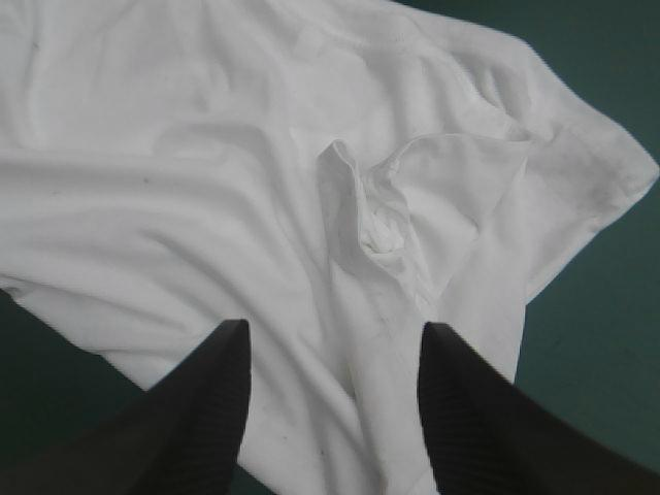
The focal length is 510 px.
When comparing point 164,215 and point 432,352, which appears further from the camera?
point 164,215

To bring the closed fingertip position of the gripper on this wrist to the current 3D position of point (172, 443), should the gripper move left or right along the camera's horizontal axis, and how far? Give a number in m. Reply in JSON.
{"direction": "left", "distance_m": 0.023}

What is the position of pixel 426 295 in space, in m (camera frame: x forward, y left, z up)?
(0.317, -0.061, -0.045)

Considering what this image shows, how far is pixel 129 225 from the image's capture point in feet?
1.148

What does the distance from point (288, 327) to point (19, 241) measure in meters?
0.201

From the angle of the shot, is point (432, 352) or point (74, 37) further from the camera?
point (74, 37)

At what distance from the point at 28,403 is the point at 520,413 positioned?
0.378 m

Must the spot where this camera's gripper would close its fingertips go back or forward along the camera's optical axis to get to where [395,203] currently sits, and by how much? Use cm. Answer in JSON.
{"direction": "forward", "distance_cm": 18.2}

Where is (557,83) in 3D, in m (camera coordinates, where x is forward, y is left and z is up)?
(0.320, -0.142, 0.088)

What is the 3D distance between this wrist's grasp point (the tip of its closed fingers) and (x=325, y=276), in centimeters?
20.4

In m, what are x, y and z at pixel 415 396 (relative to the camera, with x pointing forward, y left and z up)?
(0.313, -0.053, -0.106)

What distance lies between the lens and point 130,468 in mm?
64

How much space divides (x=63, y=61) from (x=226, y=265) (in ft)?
0.637

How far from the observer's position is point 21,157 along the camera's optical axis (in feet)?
1.190

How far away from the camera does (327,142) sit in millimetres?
332

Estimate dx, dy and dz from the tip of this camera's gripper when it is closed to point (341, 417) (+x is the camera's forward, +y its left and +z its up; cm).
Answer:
(19.2, -0.7, -8.7)

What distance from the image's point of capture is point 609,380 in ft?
0.979

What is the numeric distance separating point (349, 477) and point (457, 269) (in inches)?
5.63

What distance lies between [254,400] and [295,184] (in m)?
0.141

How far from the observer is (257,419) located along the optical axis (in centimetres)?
32.5

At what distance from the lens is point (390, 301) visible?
32.1cm

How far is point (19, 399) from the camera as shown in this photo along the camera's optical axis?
0.359 meters

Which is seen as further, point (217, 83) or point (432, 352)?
point (217, 83)

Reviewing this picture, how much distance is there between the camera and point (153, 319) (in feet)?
1.123

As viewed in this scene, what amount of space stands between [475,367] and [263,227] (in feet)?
0.820
